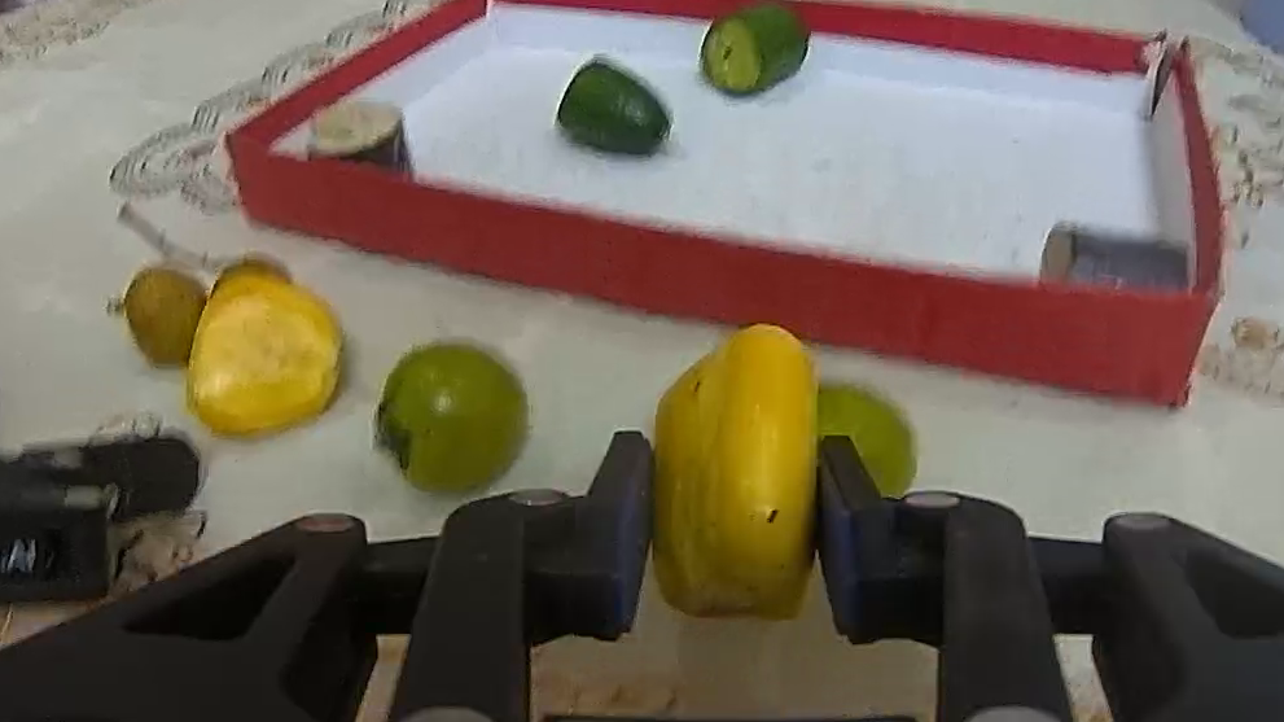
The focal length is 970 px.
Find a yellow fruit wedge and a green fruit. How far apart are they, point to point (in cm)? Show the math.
Yellow fruit wedge: at (733, 437), depth: about 12.2 cm
Green fruit: at (452, 407), depth: about 20.1 cm
Gap across the image: about 6.2 cm
Depth gap = 20.1 - 12.2 = 7.9 cm
Total distance = sqrt(gap across the image^2 + depth gap^2) = sqrt(6.2^2 + 7.9^2) = 10.0 cm
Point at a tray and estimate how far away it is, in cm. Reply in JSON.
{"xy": [877, 202], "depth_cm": 32.3}
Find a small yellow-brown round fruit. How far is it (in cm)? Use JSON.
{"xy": [165, 302], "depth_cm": 23.8}
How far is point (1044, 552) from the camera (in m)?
0.089
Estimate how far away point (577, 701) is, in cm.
15.9
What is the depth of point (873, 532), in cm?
9.8
